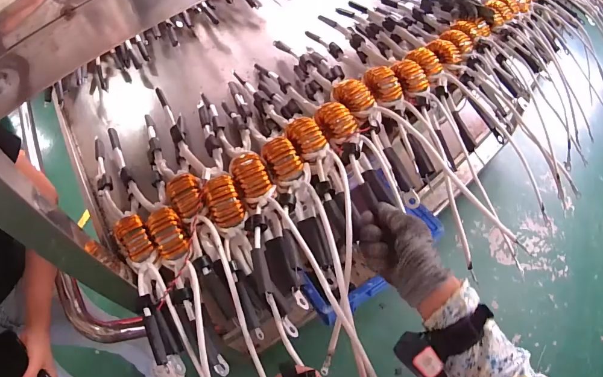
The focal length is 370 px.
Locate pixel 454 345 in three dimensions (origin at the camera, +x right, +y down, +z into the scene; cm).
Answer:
(16.1, 16.4, 33.7)

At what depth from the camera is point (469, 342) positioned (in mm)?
331

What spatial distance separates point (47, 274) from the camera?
17.43 inches

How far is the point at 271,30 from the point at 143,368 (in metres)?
1.19

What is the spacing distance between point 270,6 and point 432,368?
89.0cm

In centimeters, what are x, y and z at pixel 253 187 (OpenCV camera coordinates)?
(-6.1, -0.1, 46.9)

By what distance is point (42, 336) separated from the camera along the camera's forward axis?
0.40 m

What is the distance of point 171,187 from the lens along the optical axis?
47.0 centimetres

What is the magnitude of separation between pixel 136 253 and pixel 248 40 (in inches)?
21.99

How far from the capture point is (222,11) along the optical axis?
821mm

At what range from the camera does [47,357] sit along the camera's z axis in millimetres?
394

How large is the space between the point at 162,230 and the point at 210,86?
1.152ft

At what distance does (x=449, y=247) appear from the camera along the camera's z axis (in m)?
1.43

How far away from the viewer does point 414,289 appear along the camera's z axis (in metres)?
0.36

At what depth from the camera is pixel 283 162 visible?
18.95 inches

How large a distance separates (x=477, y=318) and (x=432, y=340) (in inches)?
2.05

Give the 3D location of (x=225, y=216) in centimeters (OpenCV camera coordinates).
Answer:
(-9.4, 3.6, 45.5)
